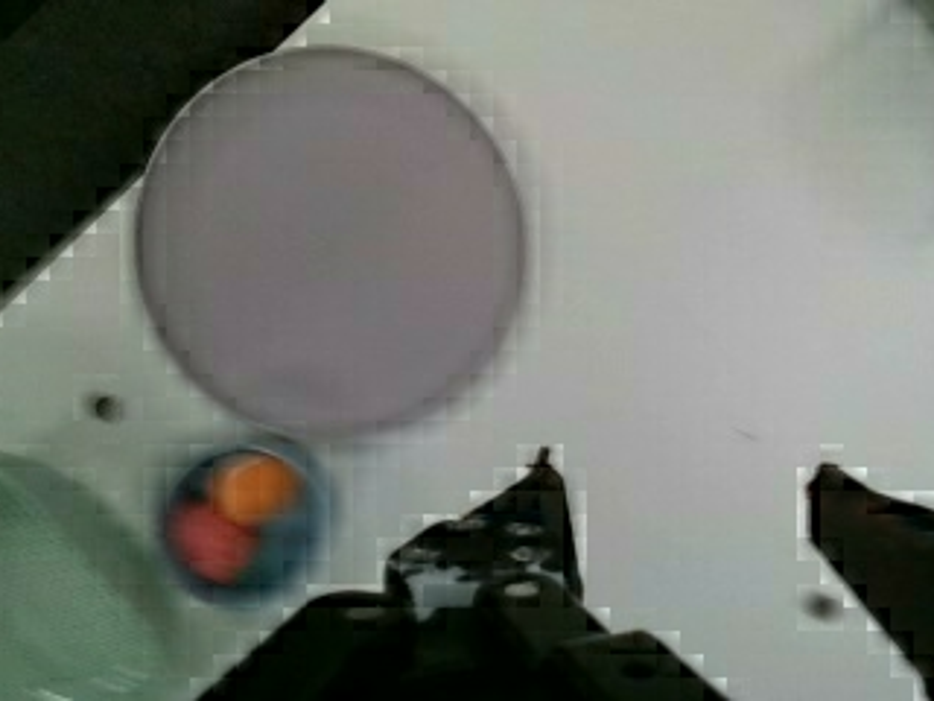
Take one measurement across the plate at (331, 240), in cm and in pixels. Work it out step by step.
Physical size ≈ 23.2 cm
Opposite edges: (331, 48), (331, 436)
Size in pixels = 436 - 48 = 388 px
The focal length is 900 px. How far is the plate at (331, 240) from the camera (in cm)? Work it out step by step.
Depth = focal length * physical size / size in pixels = 900 * 23.2 / 388 = 53.8 cm
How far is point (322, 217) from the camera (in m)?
0.54
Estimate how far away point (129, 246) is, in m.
0.54
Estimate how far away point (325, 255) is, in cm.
53.6
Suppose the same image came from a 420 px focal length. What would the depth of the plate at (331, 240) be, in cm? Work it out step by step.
Depth = focal length * physical size / size in pixels = 420 * 23.2 / 388 = 25.1 cm
